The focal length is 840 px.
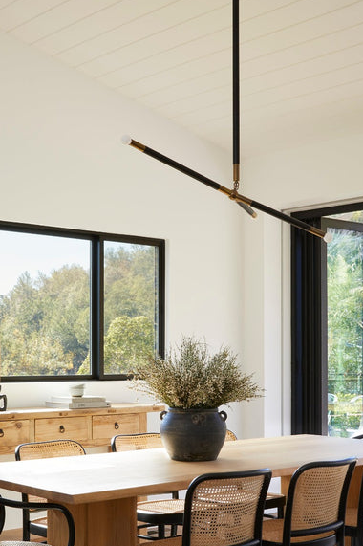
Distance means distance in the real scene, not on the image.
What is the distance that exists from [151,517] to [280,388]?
2.83 metres

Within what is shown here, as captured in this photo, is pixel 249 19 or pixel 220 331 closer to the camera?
pixel 249 19

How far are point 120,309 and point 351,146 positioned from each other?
193 cm

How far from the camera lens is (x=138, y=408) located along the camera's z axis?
543cm

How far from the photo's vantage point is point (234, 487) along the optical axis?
3.11 m

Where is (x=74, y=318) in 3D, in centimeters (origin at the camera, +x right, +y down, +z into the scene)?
(-73, 31, 576)

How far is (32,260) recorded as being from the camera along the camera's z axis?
219 inches

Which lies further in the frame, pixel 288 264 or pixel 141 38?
pixel 288 264

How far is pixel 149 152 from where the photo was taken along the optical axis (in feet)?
11.4

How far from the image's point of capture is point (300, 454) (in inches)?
159

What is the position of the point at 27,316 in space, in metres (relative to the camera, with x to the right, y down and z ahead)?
(-1.01, 0.28, 5.49)

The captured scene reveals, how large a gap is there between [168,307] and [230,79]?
66.0 inches

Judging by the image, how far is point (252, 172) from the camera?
661 centimetres

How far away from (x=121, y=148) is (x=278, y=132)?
1.14 meters

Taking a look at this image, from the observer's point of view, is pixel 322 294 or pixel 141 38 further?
pixel 322 294

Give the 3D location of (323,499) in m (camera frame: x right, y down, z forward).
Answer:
(0.60, 0.95, 3.51)

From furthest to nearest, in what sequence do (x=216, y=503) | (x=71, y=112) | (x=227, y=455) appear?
(x=71, y=112) > (x=227, y=455) > (x=216, y=503)

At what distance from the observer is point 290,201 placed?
6280 millimetres

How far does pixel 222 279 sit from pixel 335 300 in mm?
869

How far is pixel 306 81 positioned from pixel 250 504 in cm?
308

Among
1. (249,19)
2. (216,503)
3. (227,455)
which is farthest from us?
(249,19)

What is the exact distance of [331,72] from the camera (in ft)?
17.2

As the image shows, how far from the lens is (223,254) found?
21.6ft
